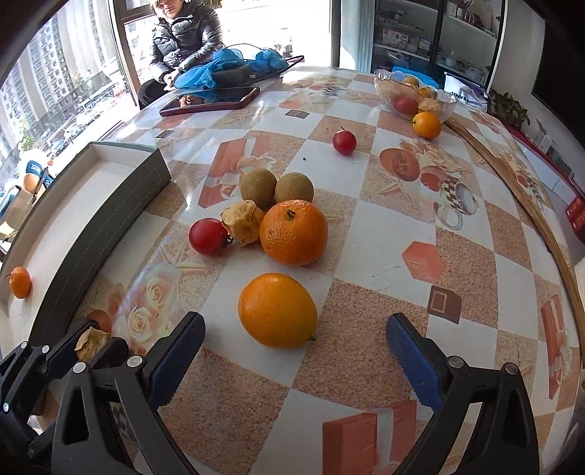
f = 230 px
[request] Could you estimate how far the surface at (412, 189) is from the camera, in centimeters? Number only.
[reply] 17
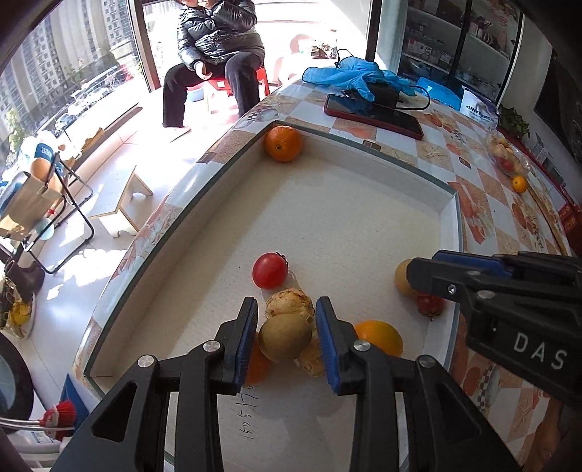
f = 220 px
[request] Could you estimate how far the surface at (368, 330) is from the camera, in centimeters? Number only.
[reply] 12
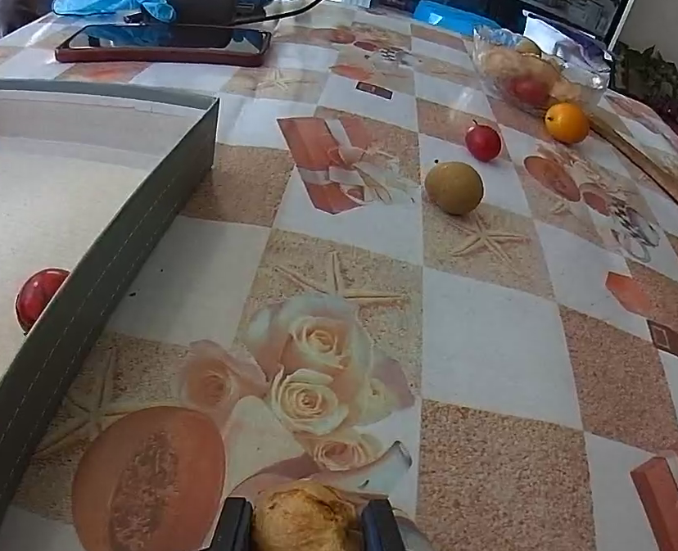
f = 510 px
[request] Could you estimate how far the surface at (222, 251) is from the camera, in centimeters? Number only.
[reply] 19
